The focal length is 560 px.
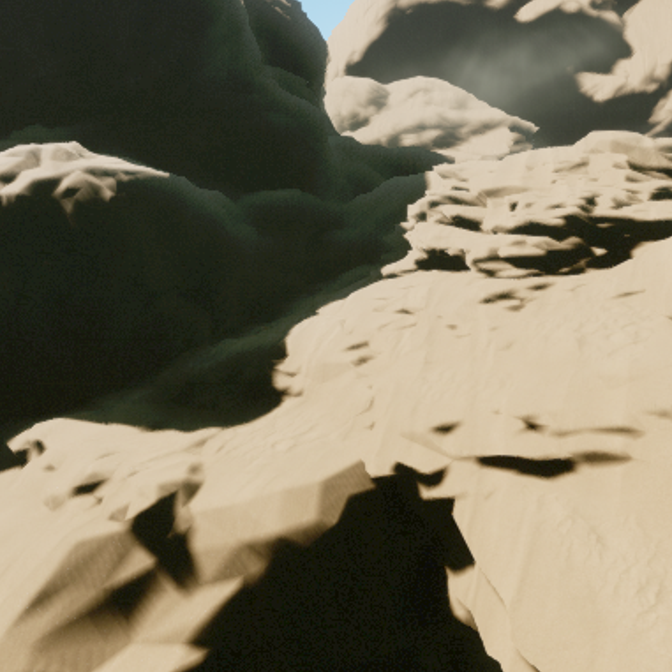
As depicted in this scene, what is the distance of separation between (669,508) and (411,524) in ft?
14.7

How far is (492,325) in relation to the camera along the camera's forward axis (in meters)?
12.2

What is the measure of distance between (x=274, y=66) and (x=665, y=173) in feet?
135

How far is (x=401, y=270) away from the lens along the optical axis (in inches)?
688

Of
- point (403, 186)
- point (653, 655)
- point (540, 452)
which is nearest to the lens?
point (653, 655)

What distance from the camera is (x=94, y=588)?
9.04 meters

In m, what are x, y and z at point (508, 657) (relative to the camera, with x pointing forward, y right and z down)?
(6.88, 2.15, 3.96)

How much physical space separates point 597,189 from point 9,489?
15695 millimetres

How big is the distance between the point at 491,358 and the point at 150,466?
271 inches

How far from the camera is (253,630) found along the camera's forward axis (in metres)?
8.99

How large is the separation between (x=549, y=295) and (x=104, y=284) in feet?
36.9

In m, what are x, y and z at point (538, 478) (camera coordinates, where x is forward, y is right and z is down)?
(8.52, 3.14, 2.19)

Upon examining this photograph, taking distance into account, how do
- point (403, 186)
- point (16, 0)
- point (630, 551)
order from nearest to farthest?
point (630, 551), point (403, 186), point (16, 0)

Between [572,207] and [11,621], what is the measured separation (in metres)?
14.7

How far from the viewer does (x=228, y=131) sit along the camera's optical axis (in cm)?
2870

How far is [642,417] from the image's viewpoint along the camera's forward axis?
26.3ft

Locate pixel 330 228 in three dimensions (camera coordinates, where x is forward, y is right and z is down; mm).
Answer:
(26753, -158, -5108)

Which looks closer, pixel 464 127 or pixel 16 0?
pixel 16 0

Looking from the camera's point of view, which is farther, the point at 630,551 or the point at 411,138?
the point at 411,138

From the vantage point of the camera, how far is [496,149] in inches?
2850

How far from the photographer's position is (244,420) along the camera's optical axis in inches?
515

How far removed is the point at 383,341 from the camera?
45.9ft

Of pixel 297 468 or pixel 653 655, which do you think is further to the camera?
pixel 297 468
